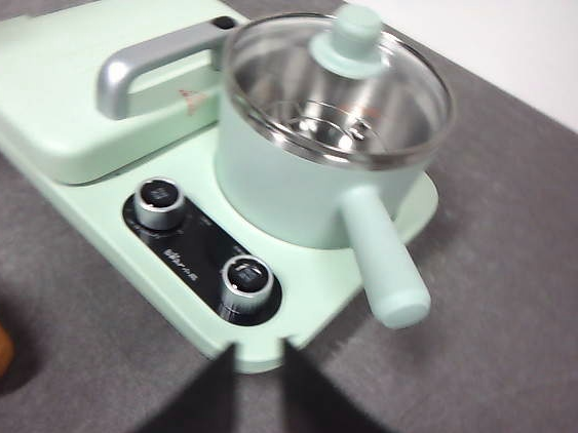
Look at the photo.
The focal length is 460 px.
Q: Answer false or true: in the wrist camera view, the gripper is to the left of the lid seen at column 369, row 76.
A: true
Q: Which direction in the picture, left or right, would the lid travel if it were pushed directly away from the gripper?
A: right
